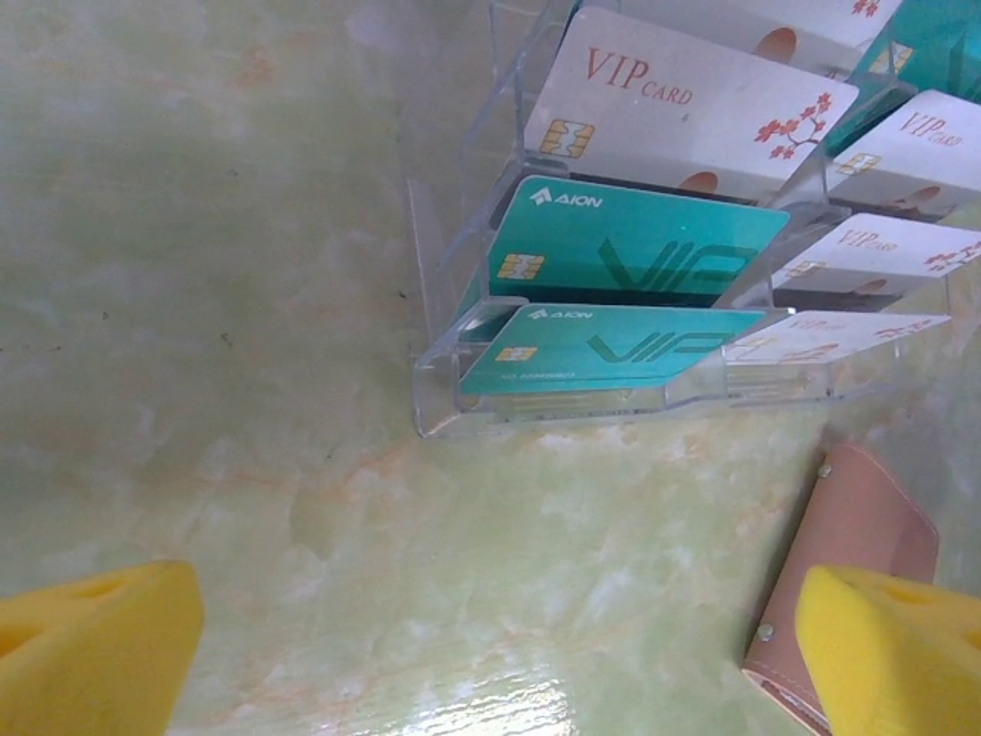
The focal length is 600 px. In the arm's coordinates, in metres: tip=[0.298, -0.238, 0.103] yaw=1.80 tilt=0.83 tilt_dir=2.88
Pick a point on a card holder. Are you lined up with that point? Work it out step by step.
Card holder: pixel (860, 522)
Where the gripper would land, going straight down: (356, 523)
Gap right in the image ≈ 0.200 m
Gap up in the image ≈ -0.001 m
Image right, in the arm's axes = (cos(yaw), sin(yaw)) = (cos(1.80), sin(1.80)) = (-0.227, 0.974)
Image up, in the arm's axes = (-sin(yaw), cos(yaw)) = (-0.974, -0.227)
Move = gap right * image right + gap up * image up = 0.200 * (-0.227, 0.974) + (-0.001) * (-0.974, -0.227) = (-0.044, 0.195) m
Goal = tip + move = (0.298, -0.238) + (-0.044, 0.195) = (0.254, -0.043) m
Distance to move = sqrt((-0.044)^2 + 0.195^2) = 0.200 m
Lined up (within 0.02 m)? 0.200 >= 0.02, so no
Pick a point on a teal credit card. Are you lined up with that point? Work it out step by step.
Teal credit card: pixel (577, 241)
Where the gripper would land, going straight down: (356, 523)
Gap right in the image ≈ 0.035 m
Gap up in the image ≈ 0.071 m
Image right, in the arm's axes = (cos(yaw), sin(yaw)) = (cos(1.80), sin(1.80)) = (-0.227, 0.974)
Image up, in the arm's axes = (-sin(yaw), cos(yaw)) = (-0.974, -0.227)
Move = gap right * image right + gap up * image up = 0.035 * (-0.227, 0.974) + 0.071 * (-0.974, -0.227) = (-0.077, 0.018) m
Goal = tip + move = (0.298, -0.238) + (-0.077, 0.018) = (0.221, -0.220) m
Distance to move = sqrt((-0.077)^2 + 0.018^2) = 0.079 m
Lined up (within 0.02 m)? 0.079 >= 0.02, so no
